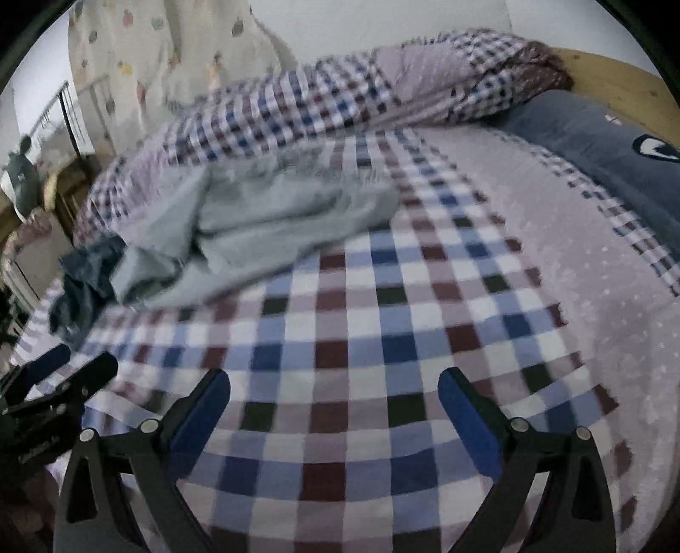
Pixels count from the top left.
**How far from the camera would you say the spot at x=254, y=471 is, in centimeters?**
It's roughly 12 centimeters from the lens.

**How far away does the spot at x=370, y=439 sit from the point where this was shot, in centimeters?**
It's roughly 14 centimeters from the lens.

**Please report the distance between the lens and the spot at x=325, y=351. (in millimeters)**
That's 186 millimeters.

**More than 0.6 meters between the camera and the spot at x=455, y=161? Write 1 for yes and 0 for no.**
0

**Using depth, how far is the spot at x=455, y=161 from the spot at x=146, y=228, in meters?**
Somewhere around 0.50 meters.

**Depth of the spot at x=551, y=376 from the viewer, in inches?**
About 5 inches from the camera.

